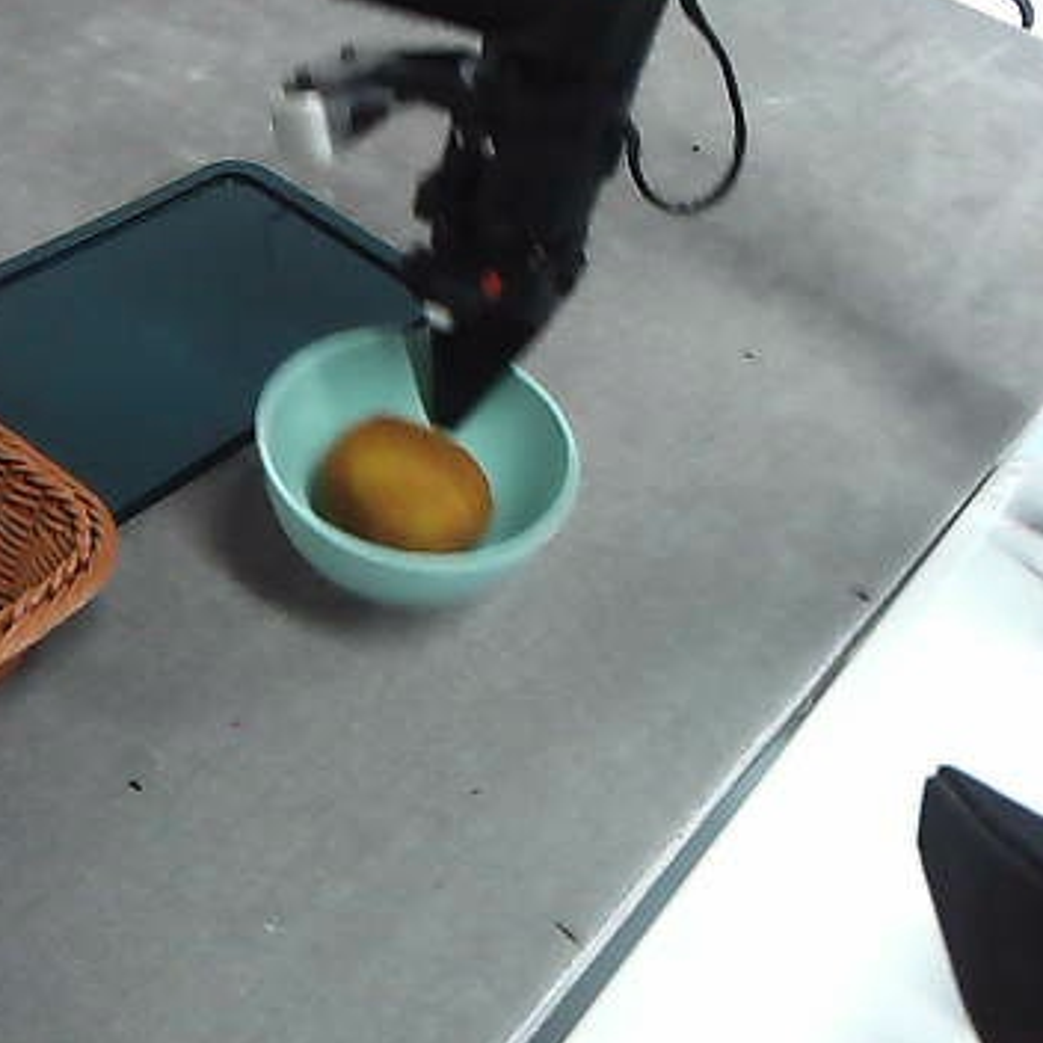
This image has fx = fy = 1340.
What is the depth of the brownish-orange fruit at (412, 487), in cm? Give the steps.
Physical size: about 6.7 cm
Edges: (328, 462), (490, 511)
Size in pixels = sqrt((490 - 328)^2 + (511 - 462)^2) = 169 px
Depth = focal length * physical size / size in pixels = 1340 * 6.7 / 169 = 53.1 cm
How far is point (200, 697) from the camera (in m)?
0.504
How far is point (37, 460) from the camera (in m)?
0.488
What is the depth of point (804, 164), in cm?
84.3
